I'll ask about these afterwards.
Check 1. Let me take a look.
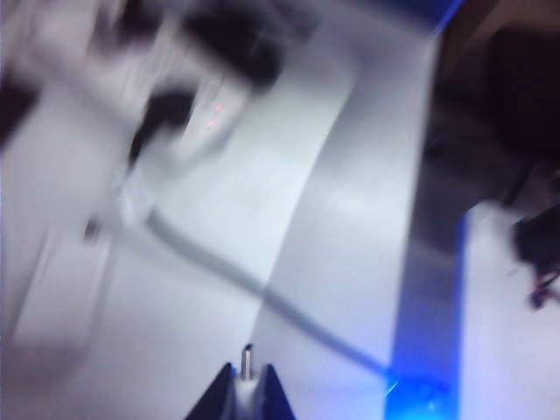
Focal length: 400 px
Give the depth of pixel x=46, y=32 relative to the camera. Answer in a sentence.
I'd estimate 0.337 meters.
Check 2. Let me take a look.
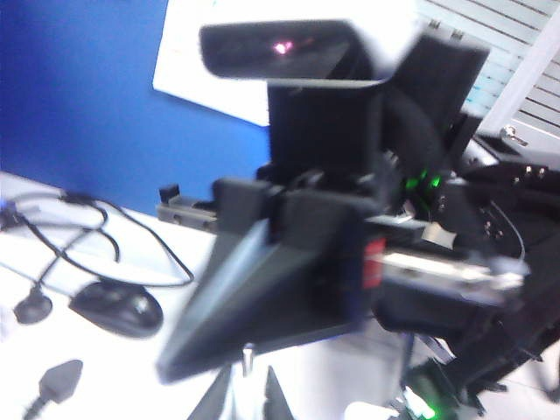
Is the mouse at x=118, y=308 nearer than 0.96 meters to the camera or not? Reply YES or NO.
YES.
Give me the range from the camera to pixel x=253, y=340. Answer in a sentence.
The depth is 0.134 meters.
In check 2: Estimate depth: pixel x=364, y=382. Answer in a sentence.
That's 1.526 meters.
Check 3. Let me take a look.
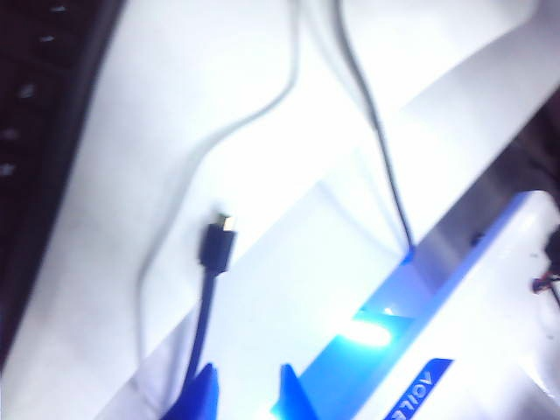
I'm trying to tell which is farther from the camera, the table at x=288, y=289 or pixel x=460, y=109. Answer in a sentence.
Pixel x=460, y=109 lies farther out.
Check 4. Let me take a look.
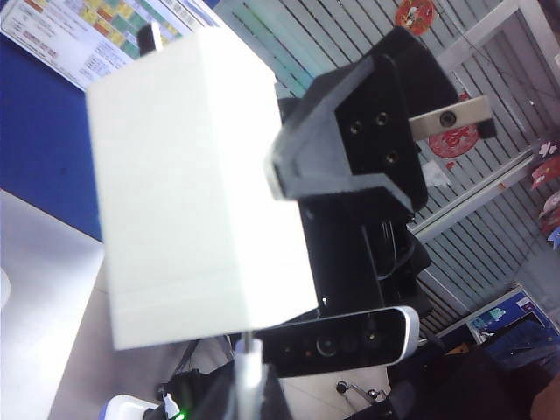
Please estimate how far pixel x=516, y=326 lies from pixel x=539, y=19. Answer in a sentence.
I'd say 1.761 meters.
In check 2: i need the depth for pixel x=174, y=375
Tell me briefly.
Looks like 0.113 meters.
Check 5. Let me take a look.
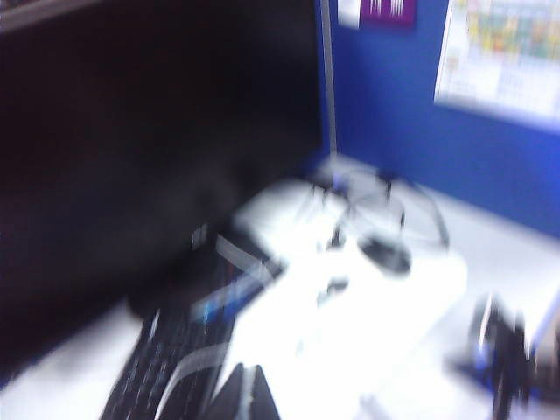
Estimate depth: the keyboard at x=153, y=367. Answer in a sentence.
The camera is 0.592 meters from the keyboard at x=153, y=367.
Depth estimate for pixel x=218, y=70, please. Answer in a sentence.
The depth is 0.529 meters.
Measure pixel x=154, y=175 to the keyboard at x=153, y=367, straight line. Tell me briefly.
Approximately 0.288 meters.
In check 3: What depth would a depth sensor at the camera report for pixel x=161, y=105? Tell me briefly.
Close to 0.268 meters.
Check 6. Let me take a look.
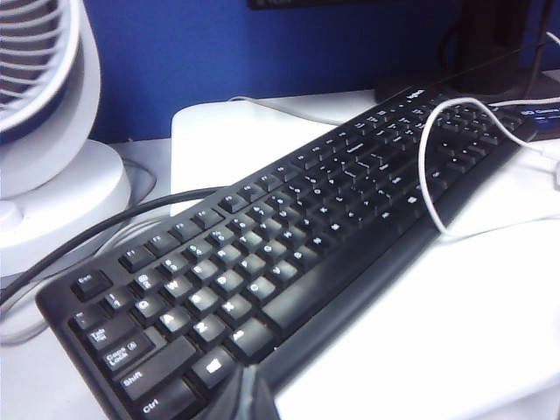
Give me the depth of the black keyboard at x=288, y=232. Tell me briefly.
Looks like 0.260 meters.
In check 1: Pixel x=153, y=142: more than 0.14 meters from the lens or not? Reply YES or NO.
YES.
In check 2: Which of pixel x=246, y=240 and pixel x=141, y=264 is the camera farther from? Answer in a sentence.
Pixel x=141, y=264 is further.
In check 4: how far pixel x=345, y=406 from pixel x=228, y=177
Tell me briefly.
Approximately 2.658 meters.
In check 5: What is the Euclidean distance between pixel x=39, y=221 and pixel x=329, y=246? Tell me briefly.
~0.468 meters
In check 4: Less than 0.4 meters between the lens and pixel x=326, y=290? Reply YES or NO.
YES.
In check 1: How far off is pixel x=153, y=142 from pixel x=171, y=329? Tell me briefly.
Around 0.147 meters, point to point.
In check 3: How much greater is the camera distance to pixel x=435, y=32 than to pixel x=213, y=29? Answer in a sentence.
Depth difference is 0.090 meters.
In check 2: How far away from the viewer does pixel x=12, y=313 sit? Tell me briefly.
0.388 meters, roughly.
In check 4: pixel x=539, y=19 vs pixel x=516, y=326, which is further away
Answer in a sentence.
Pixel x=516, y=326 is further.
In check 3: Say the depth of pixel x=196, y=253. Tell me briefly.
Depth: 0.275 meters.
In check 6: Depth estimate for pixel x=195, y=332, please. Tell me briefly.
0.207 meters.
